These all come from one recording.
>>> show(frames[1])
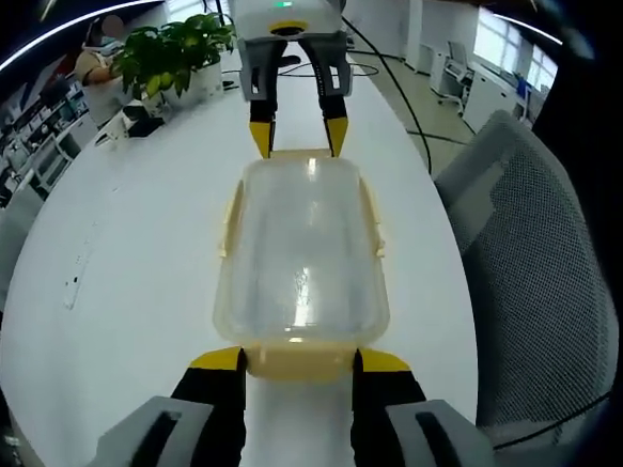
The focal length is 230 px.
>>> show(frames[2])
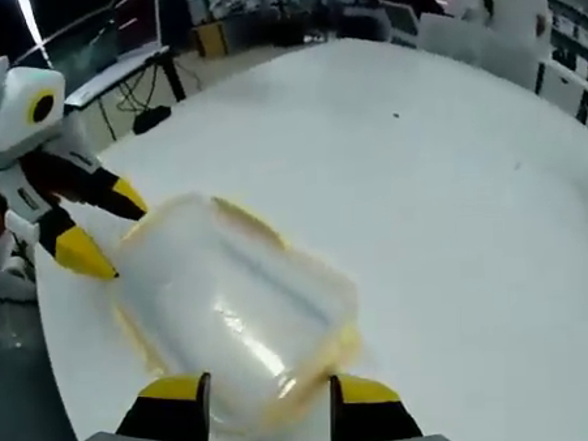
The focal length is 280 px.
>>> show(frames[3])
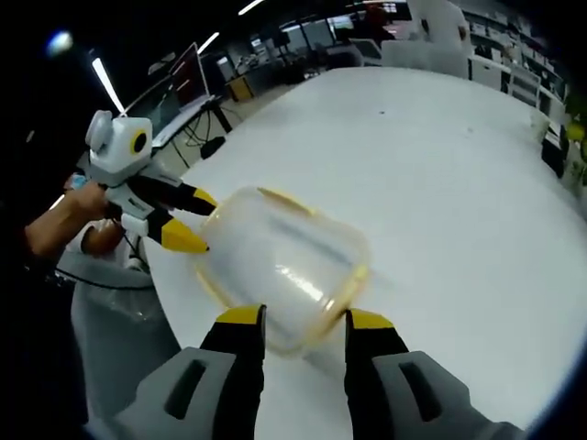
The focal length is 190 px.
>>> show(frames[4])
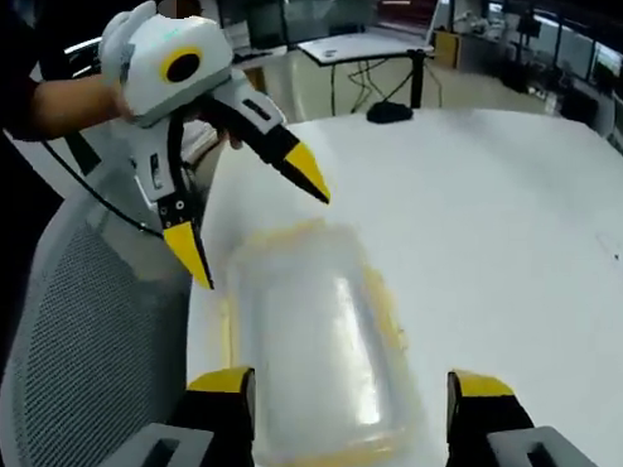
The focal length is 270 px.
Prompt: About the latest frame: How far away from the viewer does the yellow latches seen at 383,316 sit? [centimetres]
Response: Close to 22.1 centimetres.

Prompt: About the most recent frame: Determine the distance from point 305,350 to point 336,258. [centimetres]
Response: 10.3 centimetres

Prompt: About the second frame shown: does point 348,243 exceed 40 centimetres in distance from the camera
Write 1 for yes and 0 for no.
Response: 0

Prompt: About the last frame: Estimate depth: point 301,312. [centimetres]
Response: Approximately 24.4 centimetres.

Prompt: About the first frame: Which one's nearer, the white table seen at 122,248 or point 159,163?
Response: That would be the white table seen at 122,248.

